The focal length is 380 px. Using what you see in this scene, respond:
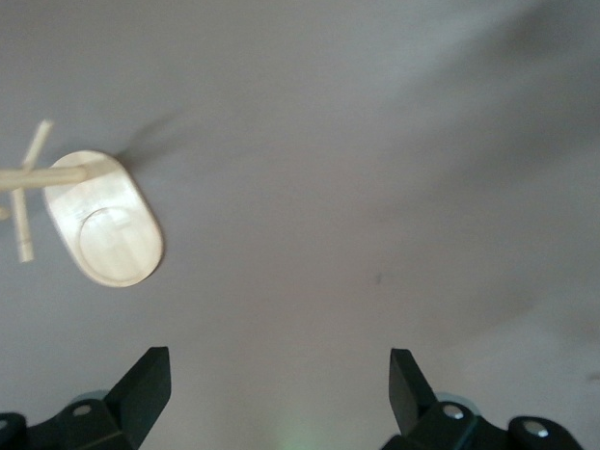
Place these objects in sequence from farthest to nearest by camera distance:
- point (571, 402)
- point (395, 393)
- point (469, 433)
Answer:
1. point (571, 402)
2. point (395, 393)
3. point (469, 433)

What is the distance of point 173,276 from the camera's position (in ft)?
1.978

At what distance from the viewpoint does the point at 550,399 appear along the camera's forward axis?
0.680 meters

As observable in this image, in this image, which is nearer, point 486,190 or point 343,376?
point 486,190

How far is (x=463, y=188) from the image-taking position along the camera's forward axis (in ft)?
1.977

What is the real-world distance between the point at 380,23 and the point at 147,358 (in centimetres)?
57.1

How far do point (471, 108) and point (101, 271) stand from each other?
0.634 meters

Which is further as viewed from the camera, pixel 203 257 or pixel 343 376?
pixel 343 376

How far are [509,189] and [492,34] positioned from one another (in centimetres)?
24.1

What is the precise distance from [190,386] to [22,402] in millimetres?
280

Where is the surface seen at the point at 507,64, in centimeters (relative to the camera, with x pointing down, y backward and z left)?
(-24.9, -57.2, -32.1)

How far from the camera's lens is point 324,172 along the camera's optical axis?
587 millimetres

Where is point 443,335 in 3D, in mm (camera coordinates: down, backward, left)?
(194, -646, -251)

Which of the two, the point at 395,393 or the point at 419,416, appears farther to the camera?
the point at 395,393

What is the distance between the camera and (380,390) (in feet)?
2.160

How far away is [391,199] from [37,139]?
0.476 metres

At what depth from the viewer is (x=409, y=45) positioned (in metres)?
0.561

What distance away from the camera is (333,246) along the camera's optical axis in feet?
1.994

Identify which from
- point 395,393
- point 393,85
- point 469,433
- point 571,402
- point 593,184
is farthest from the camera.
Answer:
point 571,402

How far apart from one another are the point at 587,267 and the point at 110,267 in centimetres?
79.9

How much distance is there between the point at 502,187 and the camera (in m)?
0.605

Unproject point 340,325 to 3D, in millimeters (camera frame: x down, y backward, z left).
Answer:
(171, -633, -70)

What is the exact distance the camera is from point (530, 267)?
0.631 m
